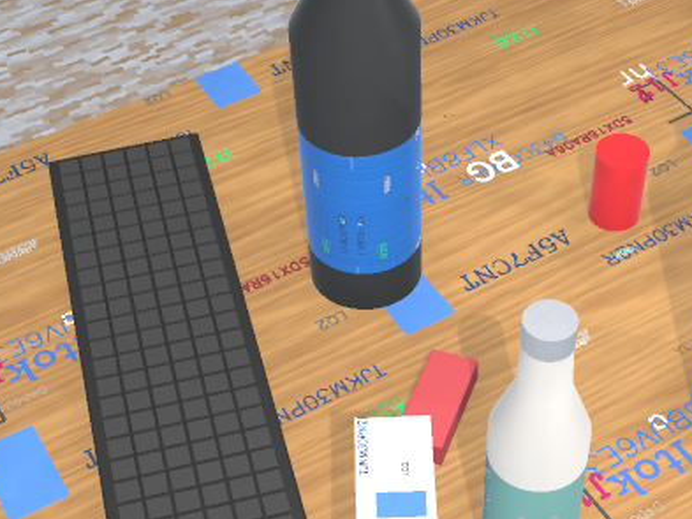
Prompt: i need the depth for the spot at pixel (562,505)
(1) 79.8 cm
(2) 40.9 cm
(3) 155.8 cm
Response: 1

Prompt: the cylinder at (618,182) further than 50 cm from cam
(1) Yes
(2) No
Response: 1

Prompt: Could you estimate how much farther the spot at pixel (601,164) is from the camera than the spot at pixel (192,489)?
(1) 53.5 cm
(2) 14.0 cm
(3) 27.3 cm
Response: 2

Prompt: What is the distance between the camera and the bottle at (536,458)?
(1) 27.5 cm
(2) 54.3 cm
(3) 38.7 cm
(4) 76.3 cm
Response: 4

